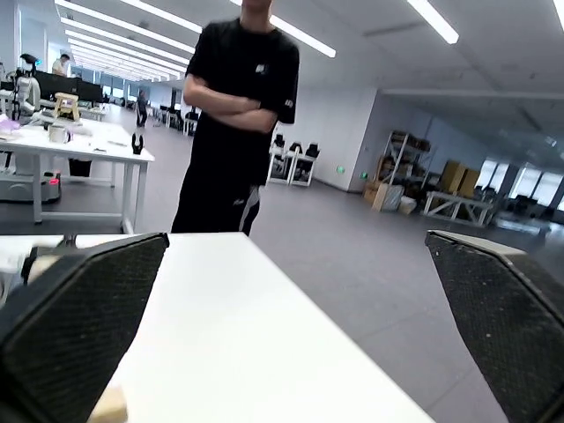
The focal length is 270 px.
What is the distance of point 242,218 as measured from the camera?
3.653 feet

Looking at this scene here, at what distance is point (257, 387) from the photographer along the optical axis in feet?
1.271

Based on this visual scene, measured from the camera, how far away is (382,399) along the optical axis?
414 mm

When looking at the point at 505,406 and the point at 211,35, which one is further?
the point at 211,35

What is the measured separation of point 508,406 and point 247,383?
0.399 m

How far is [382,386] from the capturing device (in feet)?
1.439

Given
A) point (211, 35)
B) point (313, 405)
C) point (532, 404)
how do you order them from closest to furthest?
point (532, 404), point (313, 405), point (211, 35)

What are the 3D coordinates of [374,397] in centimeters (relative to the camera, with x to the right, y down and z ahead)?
(12.5, 26.8, 41.6)

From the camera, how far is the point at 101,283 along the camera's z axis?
64mm

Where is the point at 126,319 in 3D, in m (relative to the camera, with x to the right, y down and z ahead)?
(-0.046, 0.026, 0.074)

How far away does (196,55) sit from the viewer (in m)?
0.972

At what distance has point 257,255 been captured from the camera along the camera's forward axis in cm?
80.6

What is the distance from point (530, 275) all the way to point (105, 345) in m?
0.100

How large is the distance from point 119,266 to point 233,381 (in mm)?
387

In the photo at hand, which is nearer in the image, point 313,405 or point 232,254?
point 313,405

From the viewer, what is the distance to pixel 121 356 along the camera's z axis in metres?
0.073

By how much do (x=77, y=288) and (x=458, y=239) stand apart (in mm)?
98

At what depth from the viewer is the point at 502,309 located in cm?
6.2

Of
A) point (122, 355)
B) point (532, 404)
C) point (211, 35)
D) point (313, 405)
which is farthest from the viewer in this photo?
point (211, 35)

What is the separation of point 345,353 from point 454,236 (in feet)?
1.546

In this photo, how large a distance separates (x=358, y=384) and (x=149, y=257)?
451 millimetres

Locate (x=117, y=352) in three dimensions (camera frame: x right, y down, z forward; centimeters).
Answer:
(-4.6, 3.4, 7.1)

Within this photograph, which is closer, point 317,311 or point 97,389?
point 97,389
